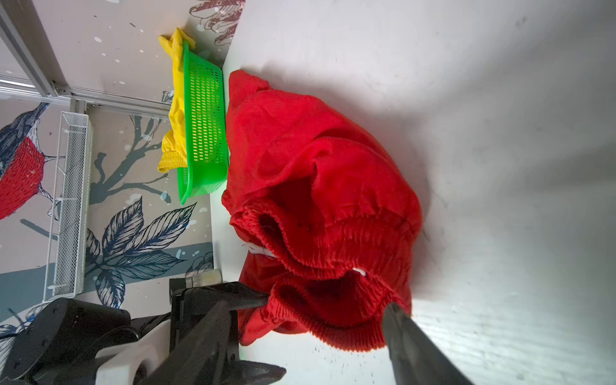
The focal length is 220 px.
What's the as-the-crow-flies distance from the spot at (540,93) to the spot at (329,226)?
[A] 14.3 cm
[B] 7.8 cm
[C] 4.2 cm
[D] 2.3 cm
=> A
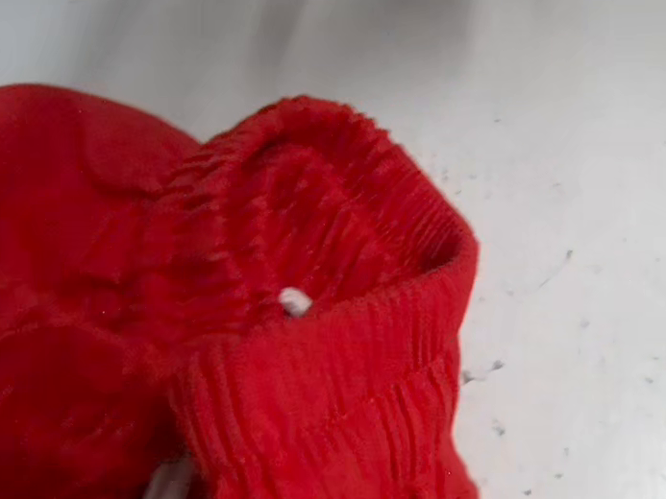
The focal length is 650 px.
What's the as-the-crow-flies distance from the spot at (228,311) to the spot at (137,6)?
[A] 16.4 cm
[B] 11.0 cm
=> A
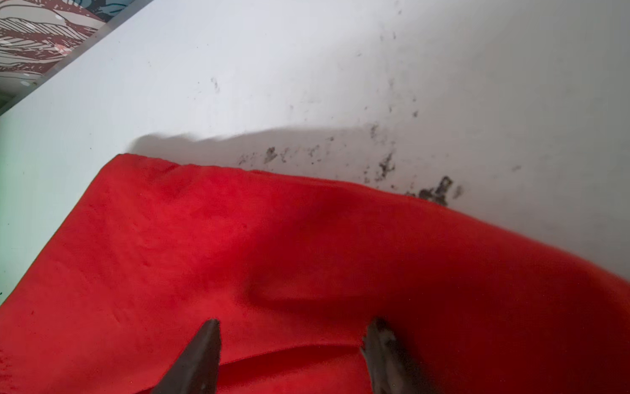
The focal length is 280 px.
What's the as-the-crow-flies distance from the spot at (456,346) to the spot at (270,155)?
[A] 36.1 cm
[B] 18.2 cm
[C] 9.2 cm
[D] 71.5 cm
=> C
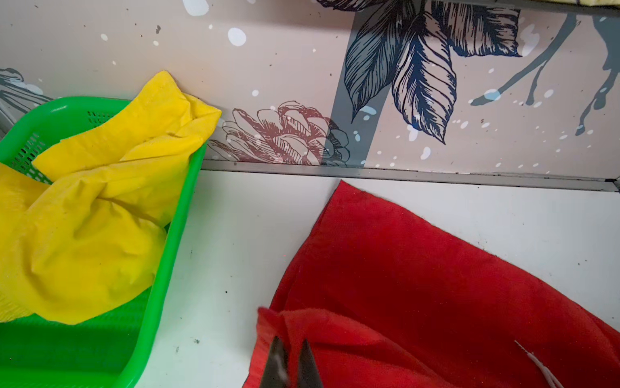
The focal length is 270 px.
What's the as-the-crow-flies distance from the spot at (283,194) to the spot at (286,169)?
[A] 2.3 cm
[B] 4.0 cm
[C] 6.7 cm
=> C
